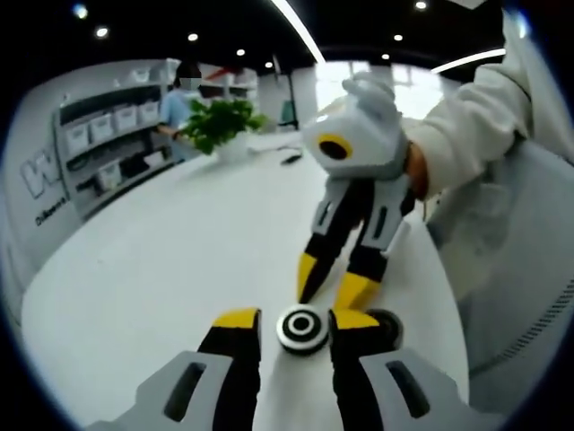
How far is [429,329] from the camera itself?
11.9 cm

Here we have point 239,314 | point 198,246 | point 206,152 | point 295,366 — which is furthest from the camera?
point 206,152

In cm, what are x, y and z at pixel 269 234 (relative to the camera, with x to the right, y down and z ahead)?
(-3.2, 2.0, 27.9)

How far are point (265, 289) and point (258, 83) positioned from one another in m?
5.229

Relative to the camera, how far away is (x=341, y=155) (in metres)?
0.138

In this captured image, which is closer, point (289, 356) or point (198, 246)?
point (289, 356)

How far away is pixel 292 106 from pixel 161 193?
5.641 ft

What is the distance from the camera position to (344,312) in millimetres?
94

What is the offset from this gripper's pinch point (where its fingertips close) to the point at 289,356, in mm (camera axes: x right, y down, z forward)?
(-5, 50, 10)

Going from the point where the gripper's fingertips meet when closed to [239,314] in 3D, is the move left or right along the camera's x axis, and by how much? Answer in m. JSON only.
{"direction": "left", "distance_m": 0.032}

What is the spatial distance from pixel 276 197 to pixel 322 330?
0.989ft

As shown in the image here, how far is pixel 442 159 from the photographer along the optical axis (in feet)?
0.470

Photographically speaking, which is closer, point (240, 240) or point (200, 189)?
point (240, 240)

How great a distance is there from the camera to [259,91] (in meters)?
4.007

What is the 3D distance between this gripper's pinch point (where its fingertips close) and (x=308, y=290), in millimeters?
55

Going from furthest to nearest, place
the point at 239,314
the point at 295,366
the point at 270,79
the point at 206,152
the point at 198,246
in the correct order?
1. the point at 270,79
2. the point at 206,152
3. the point at 198,246
4. the point at 295,366
5. the point at 239,314

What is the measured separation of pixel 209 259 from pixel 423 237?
0.305m

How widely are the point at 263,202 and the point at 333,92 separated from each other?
4713 mm

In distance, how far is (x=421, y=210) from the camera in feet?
0.945

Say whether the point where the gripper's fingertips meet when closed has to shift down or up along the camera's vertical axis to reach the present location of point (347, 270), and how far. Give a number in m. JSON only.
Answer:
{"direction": "up", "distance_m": 0.020}

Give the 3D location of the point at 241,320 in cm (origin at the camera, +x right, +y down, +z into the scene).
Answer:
(-2.6, 5.2, 8.8)

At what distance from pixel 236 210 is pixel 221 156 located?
0.491 metres

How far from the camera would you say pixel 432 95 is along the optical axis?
3.007 m

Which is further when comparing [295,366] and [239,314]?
[295,366]

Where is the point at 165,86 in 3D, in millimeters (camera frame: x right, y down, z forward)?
(-1543, -1643, 1512)

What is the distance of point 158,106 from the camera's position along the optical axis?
151.8 centimetres

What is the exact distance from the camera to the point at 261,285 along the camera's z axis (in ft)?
0.643
